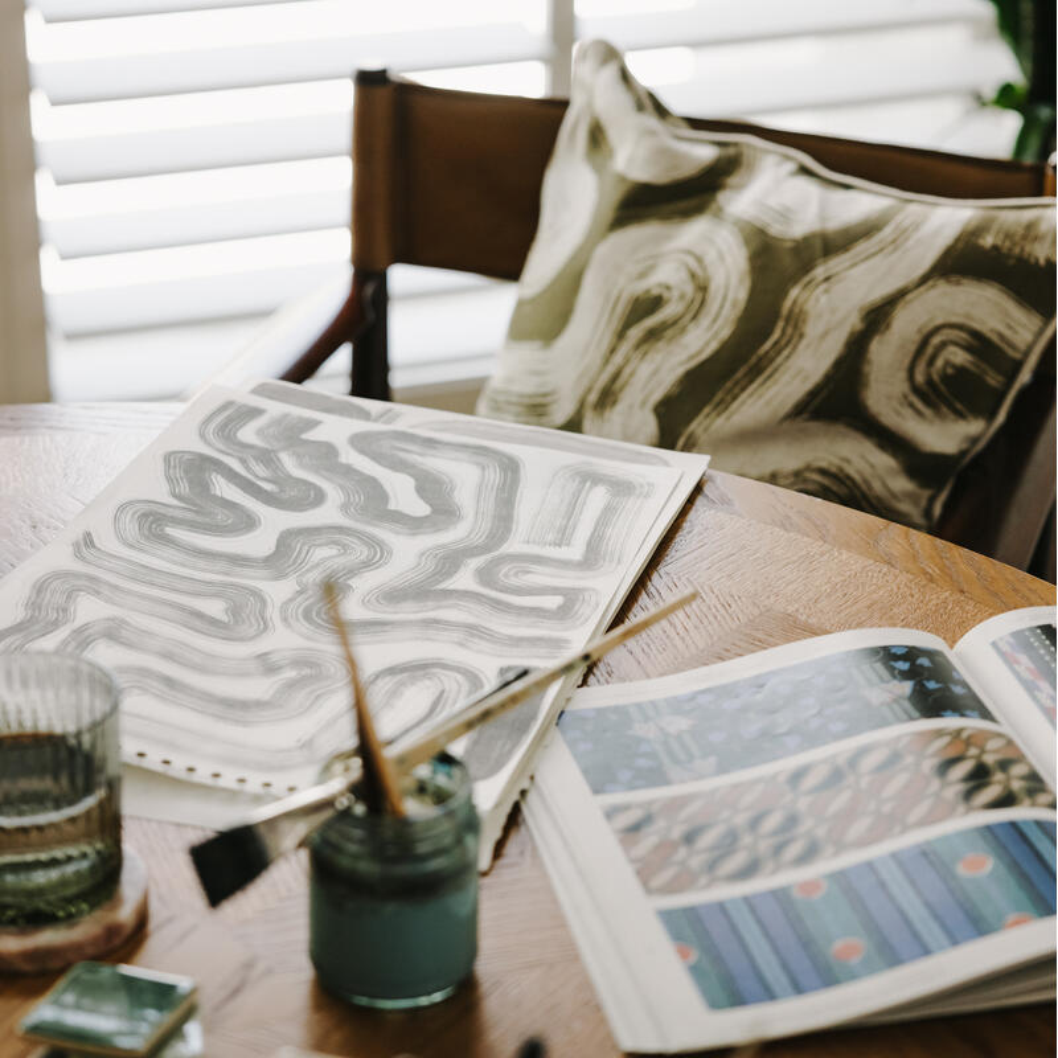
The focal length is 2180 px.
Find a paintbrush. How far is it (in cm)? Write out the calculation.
Pixel: (409, 750)
Edges: (199, 877), (694, 591)
Size in pixels = sqrt((694 - 199)^2 + (877 - 591)^2) = 572 px
Physical size ≈ 24.5 cm
Distance = focal length * physical size / size in pixels = 2180 * 24.5 / 572 = 93.4 cm
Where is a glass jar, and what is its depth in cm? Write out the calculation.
Pixel: (398, 894)
Edges: (366, 1005), (441, 754)
Size in pixels = sqrt((441 - 366)^2 + (1005 - 754)^2) = 262 px
Physical size ≈ 10.9 cm
Distance = focal length * physical size / size in pixels = 2180 * 10.9 / 262 = 90.7 cm
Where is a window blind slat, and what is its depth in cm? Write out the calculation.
Pixel: (265, 62)
Edges: (35, 74), (546, 42)
Size in pixels = sqrt((546 - 35)^2 + (74 - 42)^2) = 512 px
Physical size ≈ 53.0 cm
Distance = focal length * physical size / size in pixels = 2180 * 53.0 / 512 = 225.7 cm
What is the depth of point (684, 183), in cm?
173.1
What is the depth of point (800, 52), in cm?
276.2
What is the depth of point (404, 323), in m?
2.503
